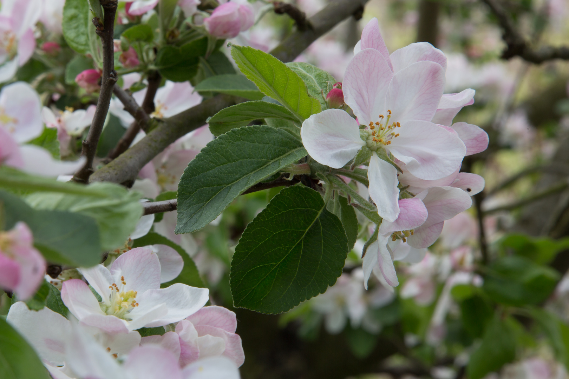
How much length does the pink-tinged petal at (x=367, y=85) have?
22 millimetres
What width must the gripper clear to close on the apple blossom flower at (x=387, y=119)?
56 millimetres
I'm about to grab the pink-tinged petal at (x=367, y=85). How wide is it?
14 millimetres
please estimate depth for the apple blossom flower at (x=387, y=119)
219 millimetres
